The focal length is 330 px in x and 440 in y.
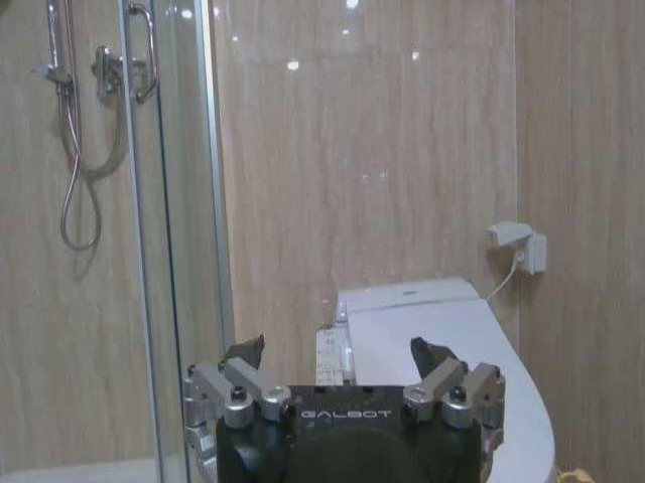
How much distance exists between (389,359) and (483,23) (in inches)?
37.22

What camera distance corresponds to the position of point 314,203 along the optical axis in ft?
3.614

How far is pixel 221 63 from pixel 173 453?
2.905ft

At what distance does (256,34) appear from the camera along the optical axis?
1.090 meters

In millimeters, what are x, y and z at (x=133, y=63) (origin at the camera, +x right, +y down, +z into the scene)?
(-397, -288, 678)

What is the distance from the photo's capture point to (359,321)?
0.806 meters

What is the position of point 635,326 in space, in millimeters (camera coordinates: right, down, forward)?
(696, 133, 716)

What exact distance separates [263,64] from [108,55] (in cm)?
47.7

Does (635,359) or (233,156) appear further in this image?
(233,156)

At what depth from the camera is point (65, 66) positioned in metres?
1.024

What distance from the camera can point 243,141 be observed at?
1096 mm

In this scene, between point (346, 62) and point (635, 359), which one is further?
point (346, 62)

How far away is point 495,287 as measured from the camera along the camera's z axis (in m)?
1.119

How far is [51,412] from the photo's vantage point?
1.076 metres

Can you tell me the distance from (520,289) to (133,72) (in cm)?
121.4

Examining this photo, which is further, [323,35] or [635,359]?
[323,35]

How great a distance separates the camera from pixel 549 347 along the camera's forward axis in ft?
3.284

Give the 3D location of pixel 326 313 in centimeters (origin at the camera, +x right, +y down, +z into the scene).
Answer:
(0.8, 17.1, 111.3)

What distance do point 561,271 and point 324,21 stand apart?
3.086 ft

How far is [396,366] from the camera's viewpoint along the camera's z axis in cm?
68.0

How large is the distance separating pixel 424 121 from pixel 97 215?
3.661 ft
